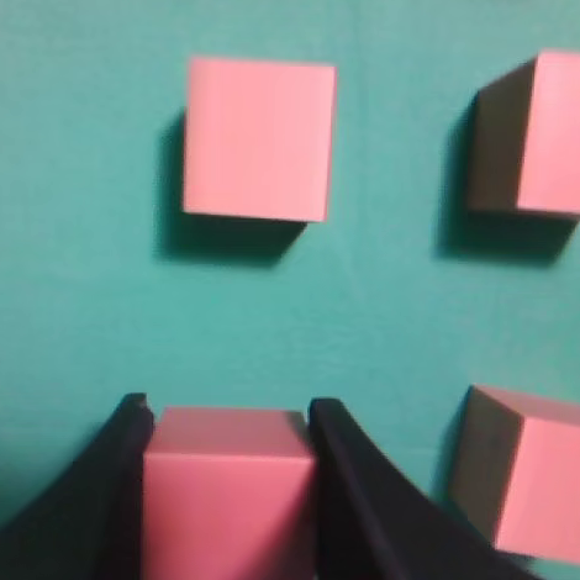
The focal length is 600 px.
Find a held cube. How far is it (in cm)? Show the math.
Location: (227, 491)
Edge pixels: (142, 493), (312, 493)
Size in the image = 312 - 142 = 170 px
True size ≈ 2.9 cm
Depth = focal length * true size / size in the image = 600 * 2.9 / 170 = 10.2 cm
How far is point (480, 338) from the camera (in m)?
0.175
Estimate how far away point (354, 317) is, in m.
0.175
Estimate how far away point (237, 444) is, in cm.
10.9
